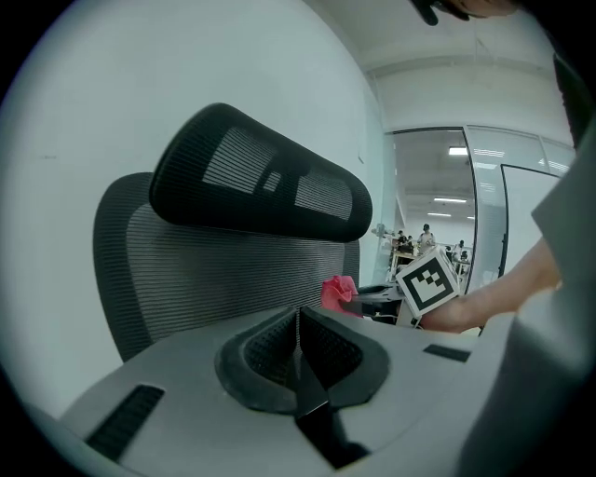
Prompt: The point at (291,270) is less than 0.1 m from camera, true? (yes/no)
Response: No

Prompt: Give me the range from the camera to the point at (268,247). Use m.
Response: 0.223

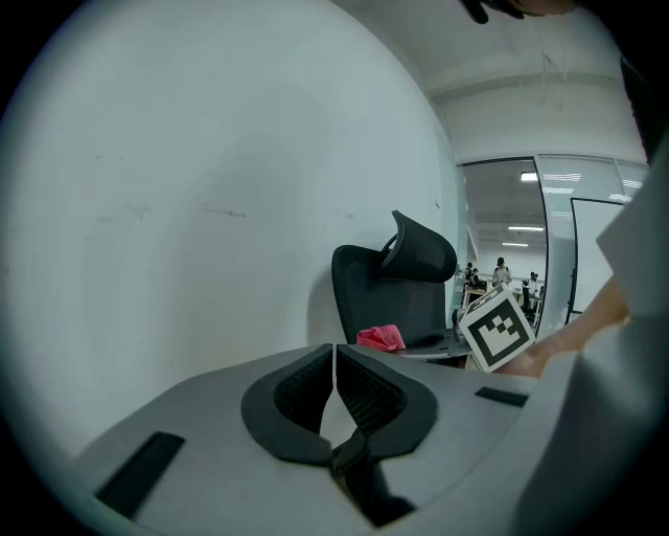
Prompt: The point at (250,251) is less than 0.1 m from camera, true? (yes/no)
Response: No

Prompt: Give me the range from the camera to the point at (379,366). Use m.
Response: 0.074

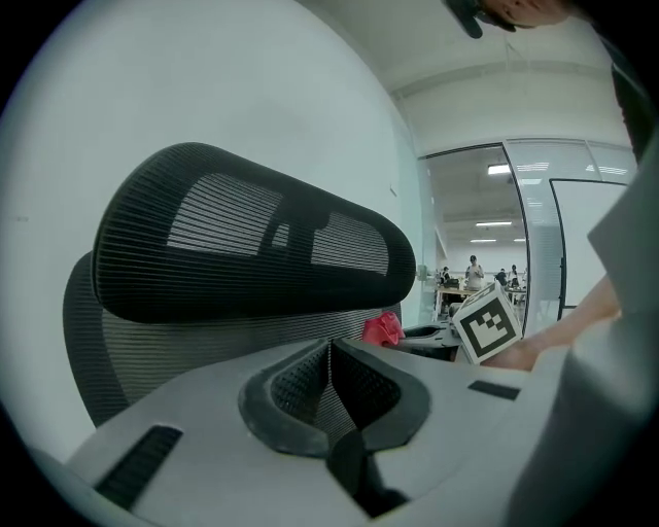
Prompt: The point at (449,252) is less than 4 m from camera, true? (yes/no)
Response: No

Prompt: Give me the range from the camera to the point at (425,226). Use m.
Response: 1.066

